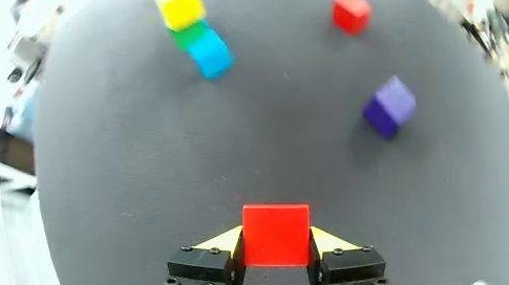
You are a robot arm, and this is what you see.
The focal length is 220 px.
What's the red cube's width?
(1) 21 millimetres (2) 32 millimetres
2
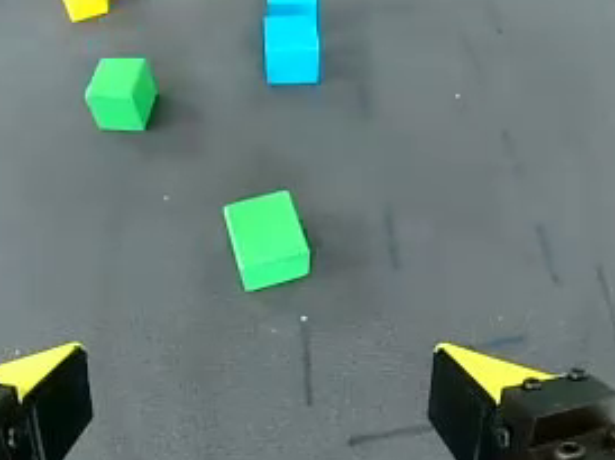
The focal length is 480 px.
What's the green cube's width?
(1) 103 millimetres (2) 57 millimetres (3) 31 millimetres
3
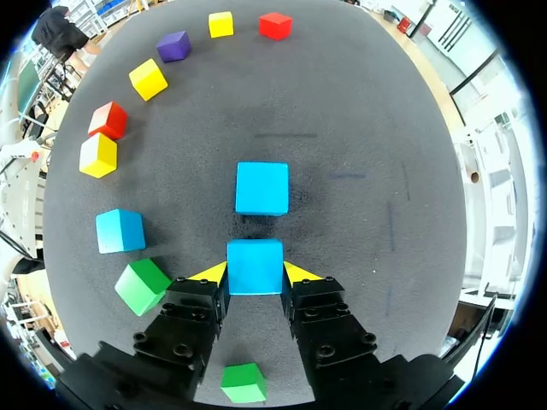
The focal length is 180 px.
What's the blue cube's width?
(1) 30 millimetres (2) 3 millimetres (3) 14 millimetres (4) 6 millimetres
1
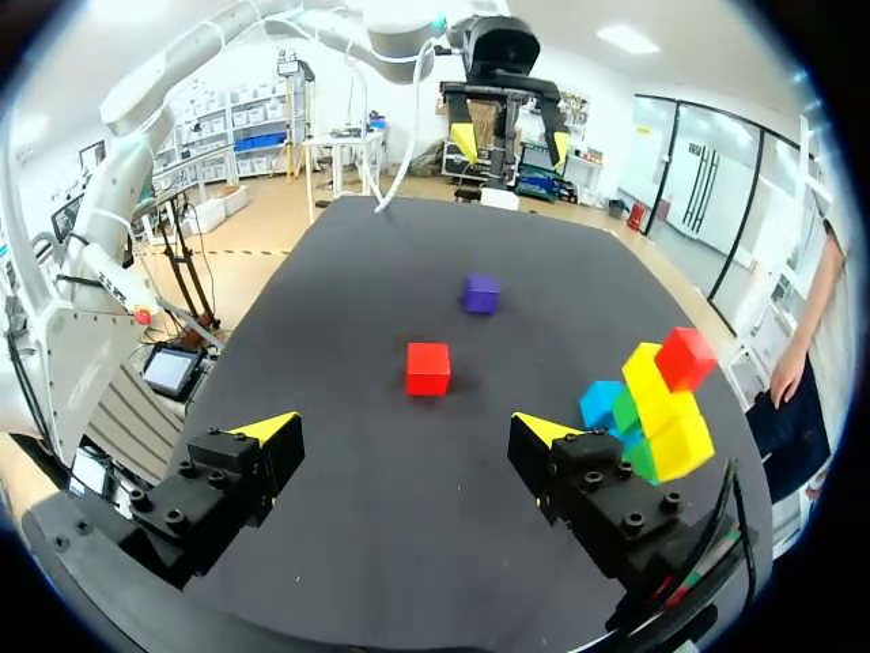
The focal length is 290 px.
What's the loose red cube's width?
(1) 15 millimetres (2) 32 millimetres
2
